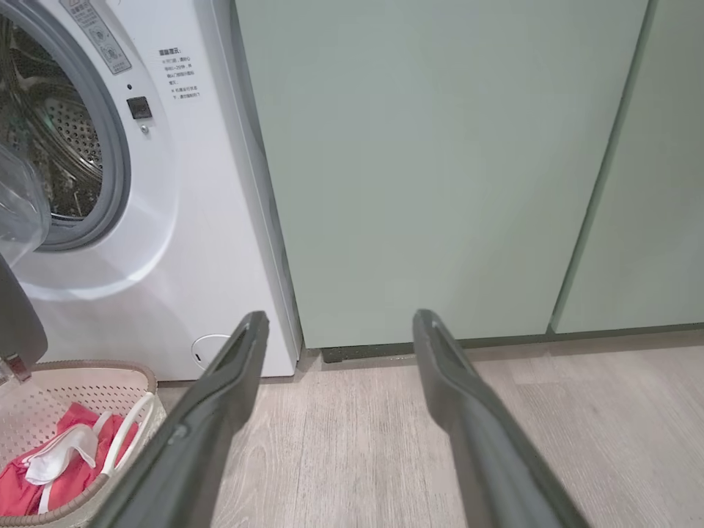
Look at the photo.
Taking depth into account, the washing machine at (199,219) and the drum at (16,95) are 50 cm apart.
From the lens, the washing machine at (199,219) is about 47 cm away.
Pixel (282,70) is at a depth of 40 cm.
